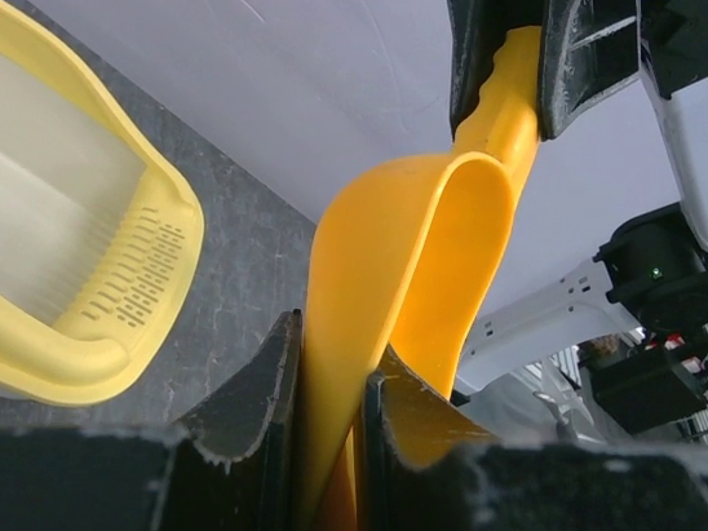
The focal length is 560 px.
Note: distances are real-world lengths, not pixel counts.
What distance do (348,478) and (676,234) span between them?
484 mm

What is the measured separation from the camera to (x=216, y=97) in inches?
30.66

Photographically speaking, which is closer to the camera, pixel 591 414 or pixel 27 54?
pixel 27 54

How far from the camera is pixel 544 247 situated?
0.894 meters

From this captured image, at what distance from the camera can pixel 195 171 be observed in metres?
0.720

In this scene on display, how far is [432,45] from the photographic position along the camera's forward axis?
703 mm

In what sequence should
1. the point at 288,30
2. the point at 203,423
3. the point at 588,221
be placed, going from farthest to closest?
the point at 588,221 > the point at 288,30 > the point at 203,423

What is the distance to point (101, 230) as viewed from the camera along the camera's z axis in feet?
1.875

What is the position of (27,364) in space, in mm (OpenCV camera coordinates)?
(-221, 67, 369)

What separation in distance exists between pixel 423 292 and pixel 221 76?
2.245ft

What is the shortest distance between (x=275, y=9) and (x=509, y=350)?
49.9 cm

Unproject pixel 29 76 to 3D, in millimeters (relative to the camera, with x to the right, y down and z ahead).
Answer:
(-300, -174, 496)

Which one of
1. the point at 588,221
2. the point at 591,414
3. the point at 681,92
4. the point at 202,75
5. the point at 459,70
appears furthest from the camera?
the point at 591,414

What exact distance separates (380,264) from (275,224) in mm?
674

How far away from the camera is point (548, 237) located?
881mm

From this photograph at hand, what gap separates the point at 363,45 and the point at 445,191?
2.016ft

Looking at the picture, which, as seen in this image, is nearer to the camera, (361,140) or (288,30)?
(288,30)

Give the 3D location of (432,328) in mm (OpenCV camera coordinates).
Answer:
(22, 18, 162)

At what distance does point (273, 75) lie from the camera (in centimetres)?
75.0

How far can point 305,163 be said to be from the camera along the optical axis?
83.7cm

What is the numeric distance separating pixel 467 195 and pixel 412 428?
0.313 feet

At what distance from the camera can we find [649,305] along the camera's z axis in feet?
1.600

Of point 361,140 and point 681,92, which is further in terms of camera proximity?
point 361,140
